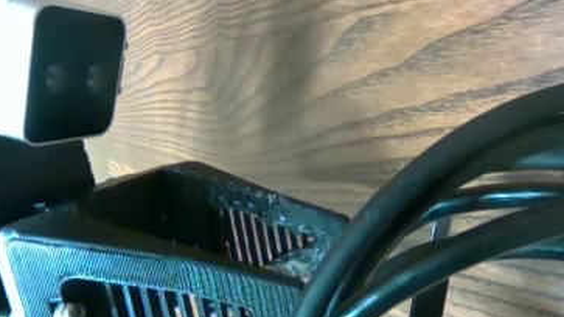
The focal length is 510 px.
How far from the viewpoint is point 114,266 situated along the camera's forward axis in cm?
12.7

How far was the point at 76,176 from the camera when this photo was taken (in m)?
0.183

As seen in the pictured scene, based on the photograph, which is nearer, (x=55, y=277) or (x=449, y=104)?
(x=55, y=277)

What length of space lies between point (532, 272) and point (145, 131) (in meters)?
0.426

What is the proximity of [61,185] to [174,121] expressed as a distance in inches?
9.69

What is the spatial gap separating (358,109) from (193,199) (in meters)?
0.074

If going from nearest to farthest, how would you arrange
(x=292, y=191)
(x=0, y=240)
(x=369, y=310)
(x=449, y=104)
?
(x=369, y=310), (x=0, y=240), (x=449, y=104), (x=292, y=191)

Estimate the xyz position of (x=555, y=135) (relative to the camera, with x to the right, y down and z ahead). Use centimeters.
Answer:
(3.6, -0.3, 6.5)

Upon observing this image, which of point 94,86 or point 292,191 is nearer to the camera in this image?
point 94,86

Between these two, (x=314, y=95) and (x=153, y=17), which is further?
(x=153, y=17)

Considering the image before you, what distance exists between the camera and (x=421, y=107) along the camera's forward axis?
0.559 ft

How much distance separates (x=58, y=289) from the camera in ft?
0.417

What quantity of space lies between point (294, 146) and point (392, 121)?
7.6cm

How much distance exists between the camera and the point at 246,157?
30.8 cm

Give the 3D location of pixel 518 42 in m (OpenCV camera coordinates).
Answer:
(0.063, -0.031, 0.134)

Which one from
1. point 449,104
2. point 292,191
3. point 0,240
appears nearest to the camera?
point 0,240

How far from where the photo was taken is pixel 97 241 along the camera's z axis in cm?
12.8

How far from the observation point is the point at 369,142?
0.654 feet

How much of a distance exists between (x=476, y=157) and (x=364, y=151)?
14.0 cm

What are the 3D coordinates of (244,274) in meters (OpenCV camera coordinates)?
(-0.009, 0.029, 0.126)

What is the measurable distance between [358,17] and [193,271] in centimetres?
11.4

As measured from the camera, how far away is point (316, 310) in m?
0.066

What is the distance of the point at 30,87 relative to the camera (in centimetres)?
14.4
